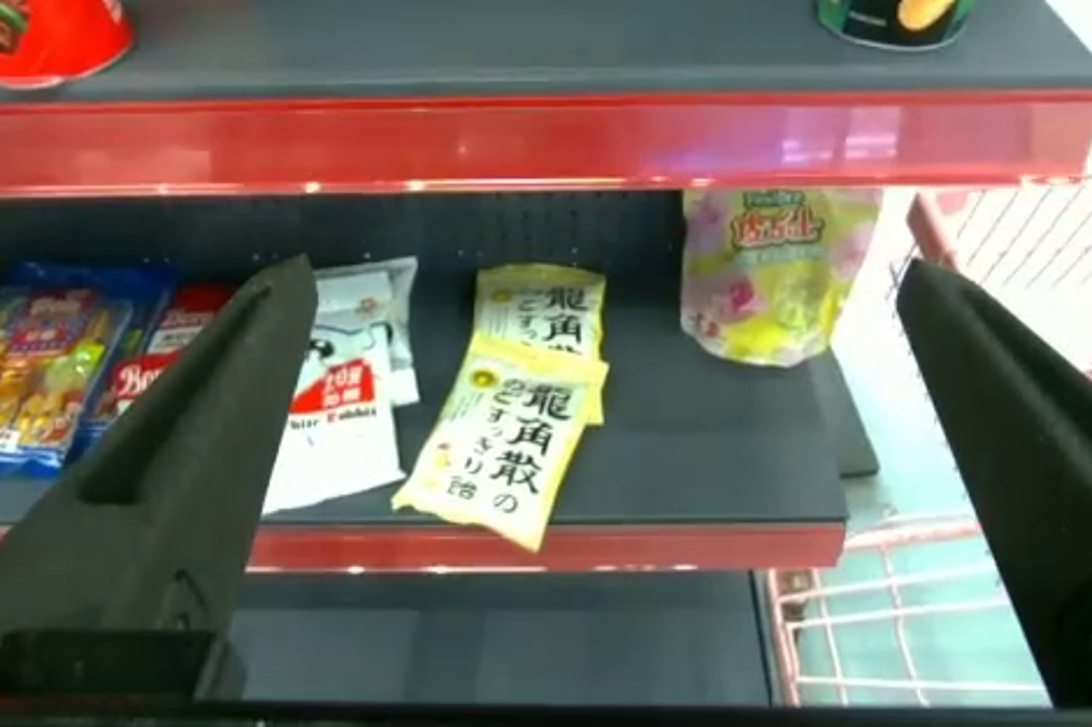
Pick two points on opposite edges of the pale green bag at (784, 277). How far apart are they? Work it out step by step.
Real size ≈ 15.5 cm
Opposite edges: (681, 277), (856, 277)
Apparent size = 856 − 681 = 175 px
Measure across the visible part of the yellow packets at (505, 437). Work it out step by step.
Real size ≈ 12.1 cm
Opposite edges: (442, 413), (568, 462)
Apparent size = √((568 − 442)² + (462 − 413)²) = 135 px
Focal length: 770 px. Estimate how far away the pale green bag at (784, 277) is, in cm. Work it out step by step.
Depth = focal length × real size / apparent size = 770 × 15.5 / 175 = 68.2 cm
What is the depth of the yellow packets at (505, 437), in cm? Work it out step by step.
Depth = focal length × real size / apparent size = 770 × 12.1 / 135 = 69.0 cm
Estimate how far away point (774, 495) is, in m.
0.65
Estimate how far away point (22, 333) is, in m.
0.75
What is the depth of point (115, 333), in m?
0.75
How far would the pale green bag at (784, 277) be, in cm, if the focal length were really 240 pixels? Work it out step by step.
Depth = focal length × real size / apparent size = 240 × 15.5 / 175 = 21.3 cm
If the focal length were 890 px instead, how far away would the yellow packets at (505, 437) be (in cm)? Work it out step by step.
Depth = focal length × real size / apparent size = 890 × 12.1 / 135 = 79.8 cm
